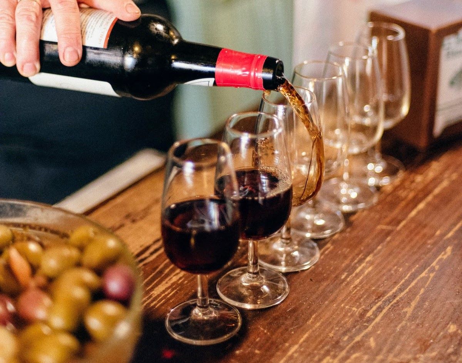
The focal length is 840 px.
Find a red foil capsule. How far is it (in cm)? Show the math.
Pixel: (239, 69)
Opposite edges: (215, 66), (261, 72)
Apparent size = sqrt((261 - 215)^2 + (72 - 66)^2) = 46 px
Real size: about 3.7 cm
Distance from the camera = focal length * real size / apparent size = 840 * 3.7 / 46 = 67.6 cm
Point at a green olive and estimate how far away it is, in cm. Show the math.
Pixel: (79, 278)
Opposite edges: (57, 277), (101, 279)
Apparent size = sqrt((101 - 57)^2 + (279 - 277)^2) = 44 px
Real size: about 2.9 cm
Distance from the camera = focal length * real size / apparent size = 840 * 2.9 / 44 = 55.4 cm
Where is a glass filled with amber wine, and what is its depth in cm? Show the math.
Pixel: (301, 174)
Opposite edges: (291, 270), (300, 87)
Apparent size = sqrt((300 - 291)^2 + (270 - 87)^2) = 183 px
Real size: about 15.6 cm
Distance from the camera = focal length * real size / apparent size = 840 * 15.6 / 183 = 71.6 cm
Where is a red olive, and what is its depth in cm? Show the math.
Pixel: (118, 282)
Opposite edges: (118, 264), (119, 301)
Apparent size = sqrt((119 - 118)^2 + (301 - 264)^2) = 37 px
Real size: about 2.4 cm
Distance from the camera = focal length * real size / apparent size = 840 * 2.4 / 37 = 54.5 cm
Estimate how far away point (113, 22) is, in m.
0.715
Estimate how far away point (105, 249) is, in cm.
55.7
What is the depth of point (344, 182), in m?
0.890
